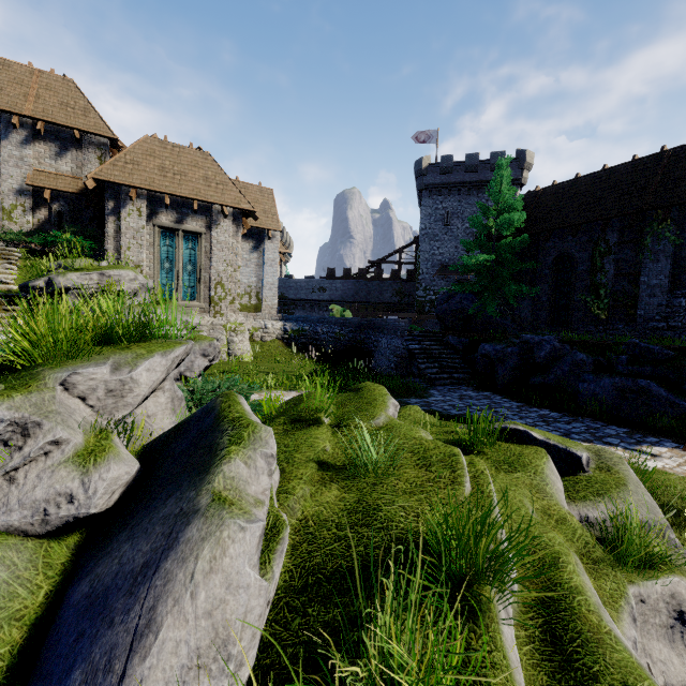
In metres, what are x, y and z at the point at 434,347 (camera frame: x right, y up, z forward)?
(4.22, -0.22, 15.80)

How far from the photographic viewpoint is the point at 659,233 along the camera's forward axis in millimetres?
14883

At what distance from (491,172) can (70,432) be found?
1641 inches

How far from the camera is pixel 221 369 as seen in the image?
1396 cm

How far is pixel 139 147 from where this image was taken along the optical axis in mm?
16453

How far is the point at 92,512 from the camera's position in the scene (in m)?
3.02

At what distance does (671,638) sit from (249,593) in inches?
183

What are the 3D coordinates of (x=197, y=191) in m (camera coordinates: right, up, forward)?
(-7.11, 7.42, 16.78)

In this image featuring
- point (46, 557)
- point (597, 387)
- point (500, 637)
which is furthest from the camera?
point (597, 387)

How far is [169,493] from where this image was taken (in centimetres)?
285

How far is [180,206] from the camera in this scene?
1662cm

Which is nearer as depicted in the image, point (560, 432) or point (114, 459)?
point (114, 459)

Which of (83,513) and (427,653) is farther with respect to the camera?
(83,513)

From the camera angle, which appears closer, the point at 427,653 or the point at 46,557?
the point at 427,653

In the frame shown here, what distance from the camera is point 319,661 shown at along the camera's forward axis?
7.17ft

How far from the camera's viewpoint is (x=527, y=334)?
12.7m

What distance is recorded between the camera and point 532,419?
29.9ft

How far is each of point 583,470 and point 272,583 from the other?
201 inches

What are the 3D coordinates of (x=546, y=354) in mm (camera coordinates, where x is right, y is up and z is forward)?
(7217, -400, 12188)

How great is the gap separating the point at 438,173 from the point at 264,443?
40.7 m

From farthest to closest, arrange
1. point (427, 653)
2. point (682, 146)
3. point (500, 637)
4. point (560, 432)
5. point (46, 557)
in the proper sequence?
point (682, 146), point (560, 432), point (46, 557), point (500, 637), point (427, 653)

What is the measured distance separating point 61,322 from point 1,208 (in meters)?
18.1

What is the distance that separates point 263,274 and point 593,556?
20.7m
